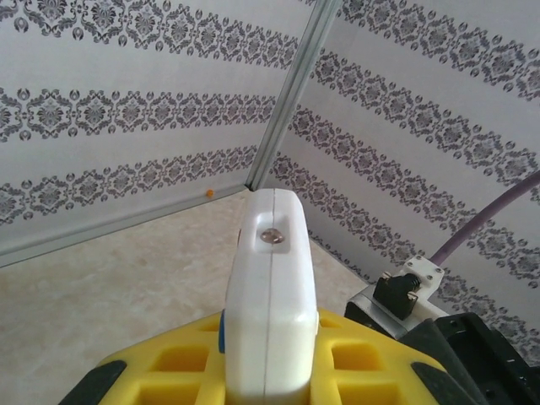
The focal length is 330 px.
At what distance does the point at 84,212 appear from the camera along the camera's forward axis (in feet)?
1.87

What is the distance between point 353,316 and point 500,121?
55.4cm

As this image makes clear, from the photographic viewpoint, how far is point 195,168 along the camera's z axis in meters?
0.73

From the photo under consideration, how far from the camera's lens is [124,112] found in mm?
516

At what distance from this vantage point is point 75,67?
0.42 m

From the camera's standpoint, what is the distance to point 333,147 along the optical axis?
0.78 metres

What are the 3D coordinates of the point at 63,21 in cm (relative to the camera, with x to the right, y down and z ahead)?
(-23.5, -21.5, 38.3)

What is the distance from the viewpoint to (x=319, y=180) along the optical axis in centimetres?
82.4

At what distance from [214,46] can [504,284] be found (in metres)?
0.69

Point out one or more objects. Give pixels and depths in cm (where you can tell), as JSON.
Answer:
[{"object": "remote control", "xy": [271, 295], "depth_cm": 5.6}, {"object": "small round window", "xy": [272, 237]}, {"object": "metal post", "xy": [290, 93], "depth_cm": 79.6}]

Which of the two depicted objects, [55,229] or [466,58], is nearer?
[55,229]

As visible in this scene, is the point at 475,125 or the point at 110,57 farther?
the point at 475,125

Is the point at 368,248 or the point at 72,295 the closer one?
the point at 72,295

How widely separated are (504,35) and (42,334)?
81.8 cm

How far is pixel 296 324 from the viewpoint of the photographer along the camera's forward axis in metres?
0.05

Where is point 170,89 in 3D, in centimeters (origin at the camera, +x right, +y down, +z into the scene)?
(-15.8, -19.4, 55.5)

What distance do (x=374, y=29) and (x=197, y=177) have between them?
0.48 meters

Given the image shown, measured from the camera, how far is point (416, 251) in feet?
2.40
